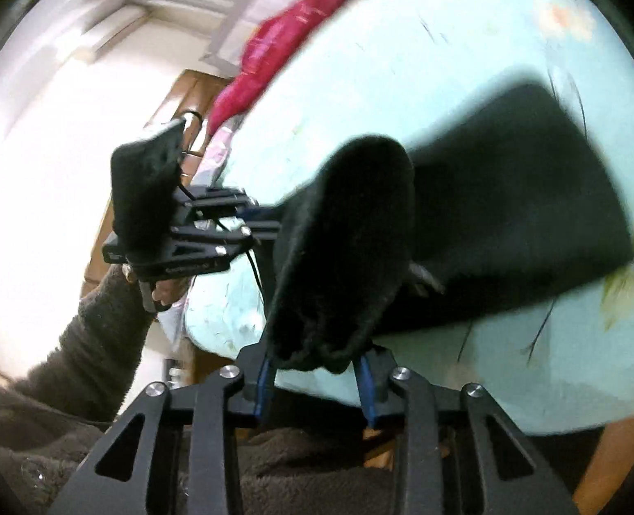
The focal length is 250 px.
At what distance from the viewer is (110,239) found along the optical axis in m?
0.151

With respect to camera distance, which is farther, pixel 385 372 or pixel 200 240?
pixel 200 240

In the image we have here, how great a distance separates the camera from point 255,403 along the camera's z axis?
2.67 inches

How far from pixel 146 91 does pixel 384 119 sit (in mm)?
2359

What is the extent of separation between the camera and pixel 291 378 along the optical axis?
26.8 centimetres

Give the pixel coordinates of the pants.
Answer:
(501, 195)

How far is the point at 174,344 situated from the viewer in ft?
3.362

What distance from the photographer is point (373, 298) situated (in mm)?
89

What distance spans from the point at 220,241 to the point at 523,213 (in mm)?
196

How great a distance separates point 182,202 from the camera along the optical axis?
0.653 feet

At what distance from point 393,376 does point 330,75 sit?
530mm

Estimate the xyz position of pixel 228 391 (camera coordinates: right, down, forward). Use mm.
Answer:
(-28, 43, 69)

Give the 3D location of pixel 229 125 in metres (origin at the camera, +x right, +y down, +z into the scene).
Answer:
(-0.464, -0.707, 1.154)

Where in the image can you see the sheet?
(398, 52)

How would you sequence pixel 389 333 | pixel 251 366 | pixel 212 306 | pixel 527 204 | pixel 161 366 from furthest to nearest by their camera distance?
pixel 161 366 > pixel 212 306 > pixel 389 333 > pixel 527 204 > pixel 251 366

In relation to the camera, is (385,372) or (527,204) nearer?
(385,372)

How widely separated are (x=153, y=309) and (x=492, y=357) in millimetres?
309

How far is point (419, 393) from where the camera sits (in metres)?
0.064

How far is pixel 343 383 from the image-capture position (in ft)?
0.686
